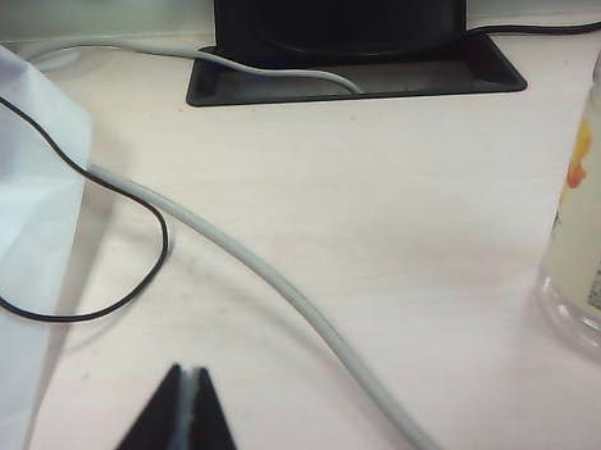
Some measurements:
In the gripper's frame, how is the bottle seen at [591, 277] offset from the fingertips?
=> 146mm to the right / 80mm down / 114mm forward
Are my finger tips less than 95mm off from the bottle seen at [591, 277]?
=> No
